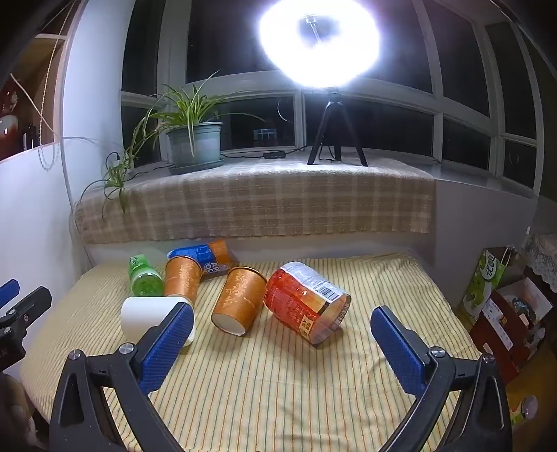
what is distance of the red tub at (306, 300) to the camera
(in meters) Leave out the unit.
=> 0.251
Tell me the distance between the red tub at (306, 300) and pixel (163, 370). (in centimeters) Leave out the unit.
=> 20.2
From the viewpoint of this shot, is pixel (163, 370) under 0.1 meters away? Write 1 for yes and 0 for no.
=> 1
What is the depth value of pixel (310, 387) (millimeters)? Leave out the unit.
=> 209
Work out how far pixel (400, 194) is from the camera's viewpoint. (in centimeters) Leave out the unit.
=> 39.2
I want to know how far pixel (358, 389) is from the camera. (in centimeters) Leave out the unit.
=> 19.7
